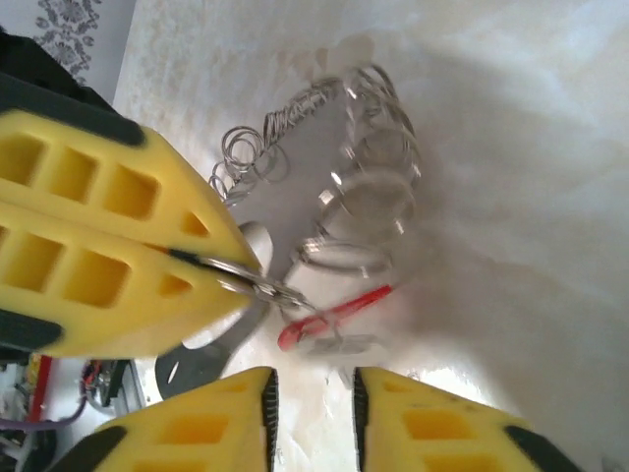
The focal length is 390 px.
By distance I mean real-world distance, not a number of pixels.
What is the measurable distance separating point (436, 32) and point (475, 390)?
0.111m

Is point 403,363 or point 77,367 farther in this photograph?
point 77,367

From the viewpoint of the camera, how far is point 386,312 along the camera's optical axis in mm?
129

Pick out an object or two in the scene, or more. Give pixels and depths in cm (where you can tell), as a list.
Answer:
- keyring [369, 182]
- red key [335, 311]: 14.8 cm

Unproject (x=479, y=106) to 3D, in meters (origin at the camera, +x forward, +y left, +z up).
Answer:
(0.112, -0.048, 0.039)

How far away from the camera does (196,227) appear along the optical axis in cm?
8.4

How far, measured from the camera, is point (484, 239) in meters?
0.106

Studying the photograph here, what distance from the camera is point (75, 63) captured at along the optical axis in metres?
0.561

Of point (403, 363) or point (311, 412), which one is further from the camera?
point (311, 412)

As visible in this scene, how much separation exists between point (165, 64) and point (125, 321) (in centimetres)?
37.0

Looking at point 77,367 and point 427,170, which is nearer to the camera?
point 427,170

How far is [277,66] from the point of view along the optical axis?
0.204m

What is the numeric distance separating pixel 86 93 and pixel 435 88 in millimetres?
116

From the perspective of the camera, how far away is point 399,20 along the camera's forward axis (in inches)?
5.51

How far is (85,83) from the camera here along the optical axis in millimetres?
578

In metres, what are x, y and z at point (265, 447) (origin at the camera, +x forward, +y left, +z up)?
(0.088, 0.011, -0.048)

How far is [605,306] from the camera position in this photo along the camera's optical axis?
8.3cm

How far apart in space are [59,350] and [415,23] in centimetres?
14.2
